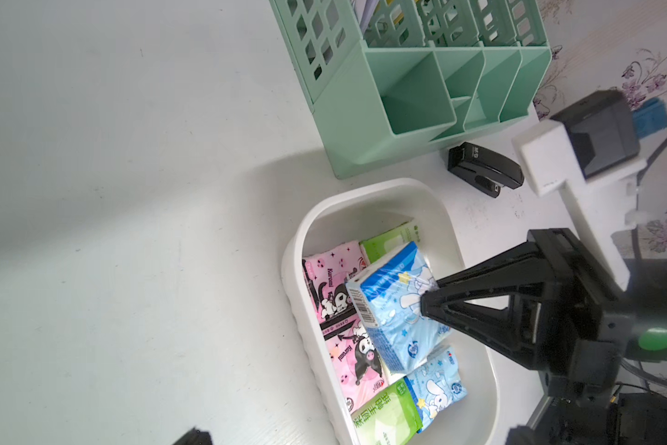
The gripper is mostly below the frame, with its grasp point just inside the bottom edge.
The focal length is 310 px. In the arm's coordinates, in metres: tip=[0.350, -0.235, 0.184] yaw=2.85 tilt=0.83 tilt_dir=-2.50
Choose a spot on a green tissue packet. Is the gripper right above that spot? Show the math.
Green tissue packet: at (386, 421)
Spot straight below the gripper: (238, 370)
Gap right in the picture ≈ 0.118 m
Gap up in the picture ≈ -0.046 m
Picture right, in the arm's axes = (cos(yaw), sin(yaw)) = (cos(2.85), sin(2.85)) = (-0.958, 0.287)
Picture up, in the arm's axes = (-sin(yaw), cos(yaw)) = (-0.287, -0.958)
Move = gap right * picture right + gap up * picture up = 0.118 * (-0.958, 0.287) + (-0.046) * (-0.287, -0.958) = (-0.100, 0.078) m
Target = tip + move = (0.350, -0.235) + (-0.100, 0.078) = (0.250, -0.157) m
Length of the move = sqrt((-0.100)^2 + 0.078^2) = 0.127 m
Lined up (within 0.02 m)? 0.127 >= 0.02, so no
